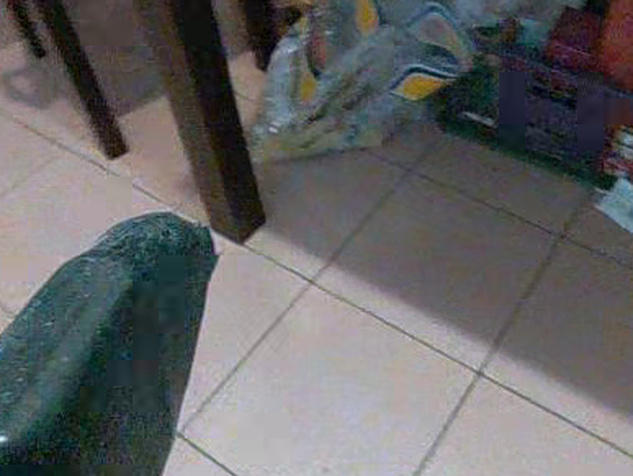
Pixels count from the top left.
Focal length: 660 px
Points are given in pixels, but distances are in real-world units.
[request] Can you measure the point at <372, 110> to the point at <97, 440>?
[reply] 39.5 inches
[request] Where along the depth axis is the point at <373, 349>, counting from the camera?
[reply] 35.4 inches
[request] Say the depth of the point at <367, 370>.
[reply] 34.7 inches
